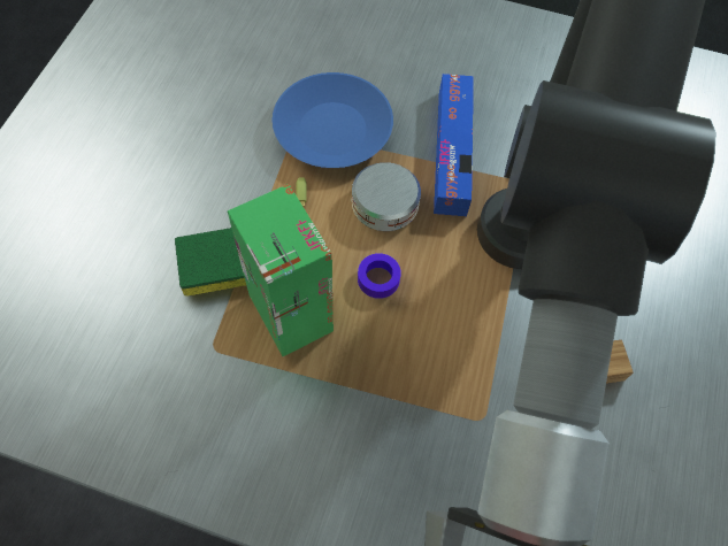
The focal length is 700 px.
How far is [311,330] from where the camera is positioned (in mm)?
773

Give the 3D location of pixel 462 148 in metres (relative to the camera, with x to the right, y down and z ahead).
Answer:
(0.125, -0.157, 0.889)

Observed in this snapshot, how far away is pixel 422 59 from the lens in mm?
1009

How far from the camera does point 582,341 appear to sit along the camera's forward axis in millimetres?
337

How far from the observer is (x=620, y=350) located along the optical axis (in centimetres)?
78.2

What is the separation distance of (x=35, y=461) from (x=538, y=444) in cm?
60.2

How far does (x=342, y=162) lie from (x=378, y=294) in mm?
189

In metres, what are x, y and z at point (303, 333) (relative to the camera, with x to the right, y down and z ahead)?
(-0.067, 0.067, 0.769)

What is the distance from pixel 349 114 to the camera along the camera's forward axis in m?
0.953

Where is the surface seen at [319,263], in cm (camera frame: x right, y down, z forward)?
(-4.1, -0.8, 64.8)

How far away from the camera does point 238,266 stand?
0.817 meters

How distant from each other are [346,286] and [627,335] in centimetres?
33.1

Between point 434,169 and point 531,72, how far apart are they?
8.86 inches

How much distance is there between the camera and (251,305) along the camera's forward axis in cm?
82.3

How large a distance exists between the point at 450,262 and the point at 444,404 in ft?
0.583

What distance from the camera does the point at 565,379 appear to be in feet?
1.099

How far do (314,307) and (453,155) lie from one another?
29.2 cm

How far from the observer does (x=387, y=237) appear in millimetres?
871
